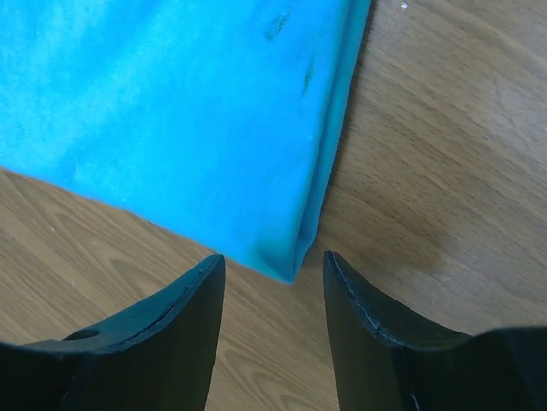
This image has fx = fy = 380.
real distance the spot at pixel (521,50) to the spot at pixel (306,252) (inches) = 4.4
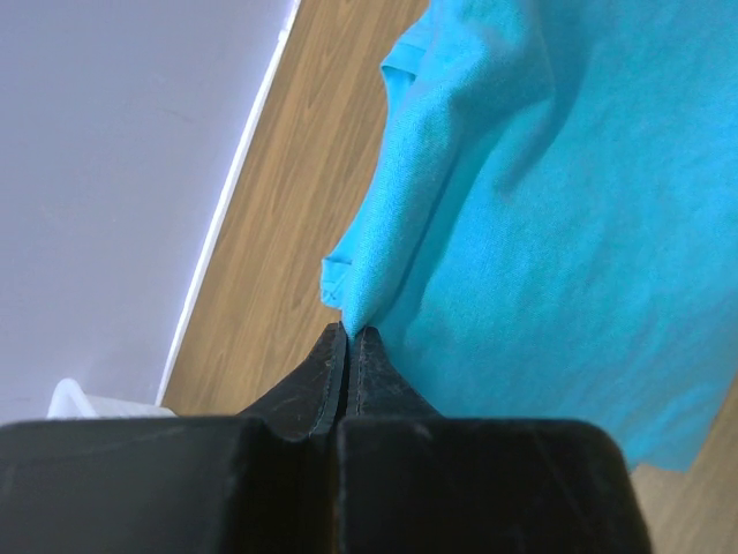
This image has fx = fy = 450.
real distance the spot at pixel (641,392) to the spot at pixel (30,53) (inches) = 16.7
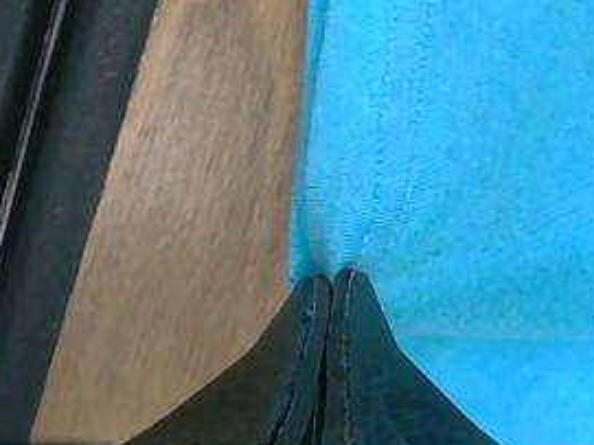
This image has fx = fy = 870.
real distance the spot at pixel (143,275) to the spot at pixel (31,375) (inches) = 1.4
